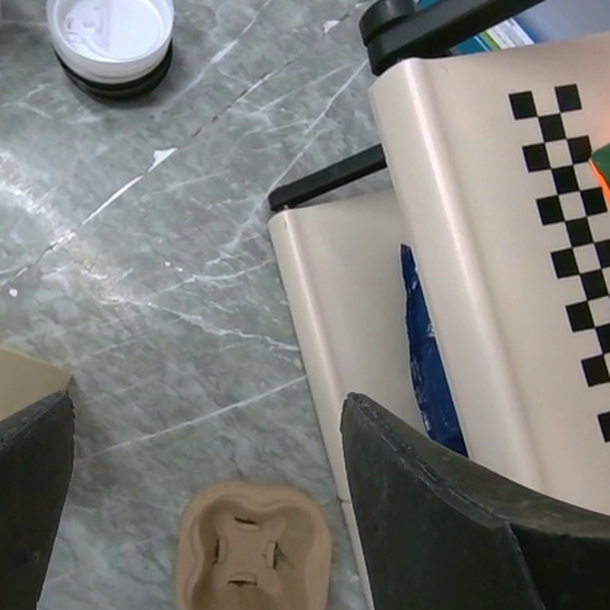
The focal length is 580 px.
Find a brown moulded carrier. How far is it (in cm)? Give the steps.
Pixel: (255, 541)
Opposite edges: (175, 582), (327, 594)
Span in pixels = √((327 − 175)² + (594 − 582)²) = 152 px
Actual span ≈ 10.3 cm
Distance from the camera = focal length × actual span / span in pixels = 580 × 10.3 / 152 = 39.3 cm
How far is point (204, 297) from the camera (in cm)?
46.4
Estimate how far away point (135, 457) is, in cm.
44.2
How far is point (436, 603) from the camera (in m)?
0.082
